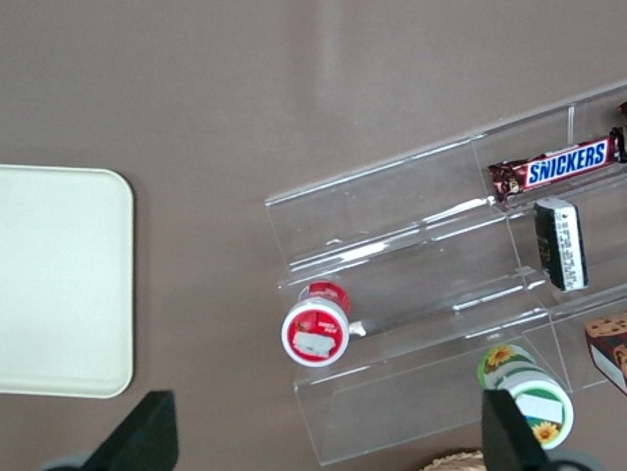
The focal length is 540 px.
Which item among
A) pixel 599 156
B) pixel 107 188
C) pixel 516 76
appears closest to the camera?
pixel 599 156

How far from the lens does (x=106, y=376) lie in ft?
2.123

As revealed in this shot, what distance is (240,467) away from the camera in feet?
2.114

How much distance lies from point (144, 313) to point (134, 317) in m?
0.012

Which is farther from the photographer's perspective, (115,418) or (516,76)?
(115,418)

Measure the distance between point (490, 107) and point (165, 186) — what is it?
1.188ft

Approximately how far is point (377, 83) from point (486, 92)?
0.384 ft

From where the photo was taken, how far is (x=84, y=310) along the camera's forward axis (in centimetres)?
63.9

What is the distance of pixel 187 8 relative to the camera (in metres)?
0.575

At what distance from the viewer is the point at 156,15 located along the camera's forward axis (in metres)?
0.580

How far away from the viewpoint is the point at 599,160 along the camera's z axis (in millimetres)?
470

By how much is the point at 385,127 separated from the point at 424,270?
0.524 ft

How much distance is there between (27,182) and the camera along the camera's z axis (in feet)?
2.059

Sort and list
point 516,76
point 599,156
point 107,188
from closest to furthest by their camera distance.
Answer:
point 599,156 < point 516,76 < point 107,188

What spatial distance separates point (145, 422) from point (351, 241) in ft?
1.522

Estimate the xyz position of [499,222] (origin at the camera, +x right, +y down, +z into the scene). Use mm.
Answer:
(198, -13, 558)

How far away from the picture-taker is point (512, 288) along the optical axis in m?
0.565

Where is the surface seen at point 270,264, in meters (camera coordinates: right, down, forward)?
(-0.047, 0.032, 0.605)

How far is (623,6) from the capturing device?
0.523 metres

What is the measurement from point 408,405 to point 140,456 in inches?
16.41

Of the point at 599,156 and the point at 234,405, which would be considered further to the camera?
the point at 234,405

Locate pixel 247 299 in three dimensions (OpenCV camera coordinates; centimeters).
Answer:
(-7.3, 7.2, 61.4)

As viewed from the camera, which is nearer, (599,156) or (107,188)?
(599,156)
